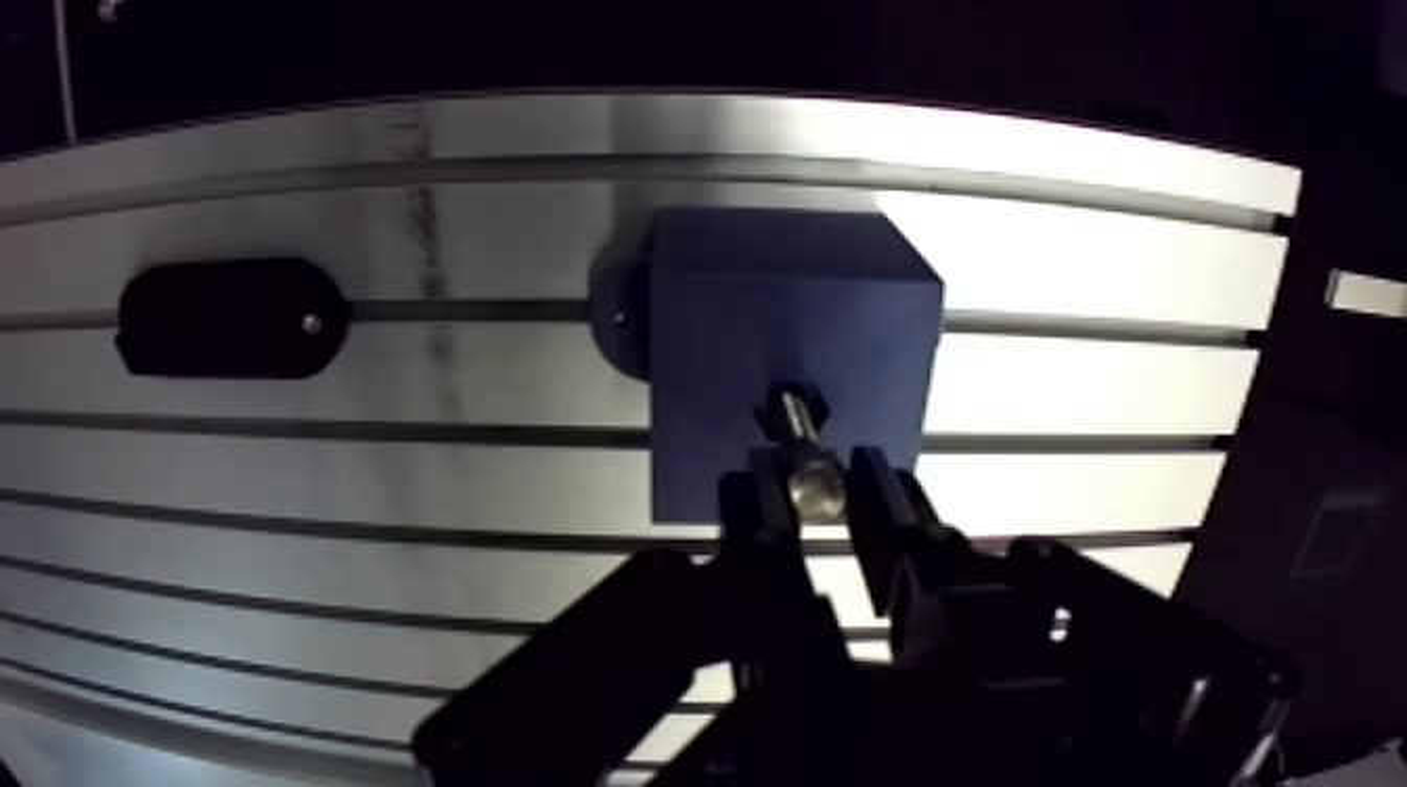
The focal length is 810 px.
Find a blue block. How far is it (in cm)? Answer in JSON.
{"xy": [794, 291], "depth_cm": 19.5}
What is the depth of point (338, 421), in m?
0.300
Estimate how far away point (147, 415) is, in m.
0.299
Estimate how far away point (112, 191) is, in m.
0.256
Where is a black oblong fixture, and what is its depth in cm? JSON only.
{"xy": [227, 319], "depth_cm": 25.8}
